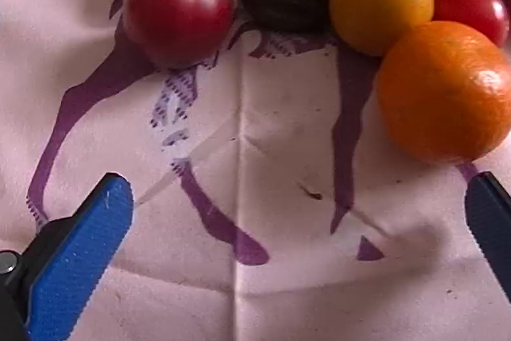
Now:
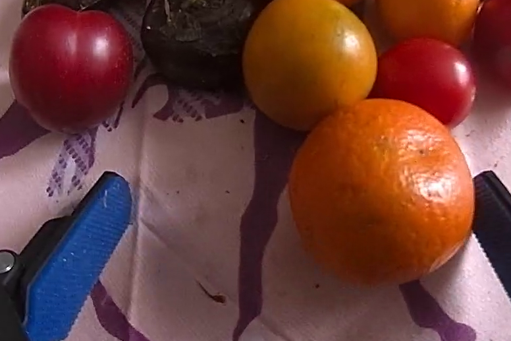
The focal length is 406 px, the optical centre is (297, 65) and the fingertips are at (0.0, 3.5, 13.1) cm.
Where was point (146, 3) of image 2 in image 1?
out of view
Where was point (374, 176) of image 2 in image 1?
[448, 60]
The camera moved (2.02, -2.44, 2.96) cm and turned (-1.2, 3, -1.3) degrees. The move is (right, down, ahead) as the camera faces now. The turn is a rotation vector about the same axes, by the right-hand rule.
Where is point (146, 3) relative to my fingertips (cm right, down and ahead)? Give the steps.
Same point in image 1: out of view, so can't triangulate
Estimated depth ≈ 15.2 cm
Right of the camera ≈ -6.0 cm
Down from the camera ≈ -2.4 cm
Offset = (right, down, depth) − fingertips = (-6.0, -2.4, 15.2) − (0.0, 3.5, 13.1) = (-6.0, -5.9, 2.1) cm
Is that point where the fingertips would close? no
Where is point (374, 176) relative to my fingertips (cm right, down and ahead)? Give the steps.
Same point in image 1: (448, 60)
Lens distortion: small
Corrected for the turn = (448, 60) rotated by (1.2, -3, 1.3) degrees = (424, 55)
Shift in y = 55 − 176 = -121 px
Pixels from centre = 55 − 65 = -10 px
Depth = (focal length × move down − pixels from centre × move ahead) / shift = (406 × (-2.44) − (-10) × 2.96) / (-121) = (-990.64 − (-29.6)) / (-121) = -961.04 / (-121) = 7.9 cm
Right of the camera ≈ 1.6 cm
Down from the camera ≈ 2.3 cm
Offset = (right, down, depth) − fingertips = (1.6, 2.3, 7.9) − (0.0, 3.5, 13.1) = (1.6, -1.2, -5.2) cm
Is that point where the fingertips would close? no
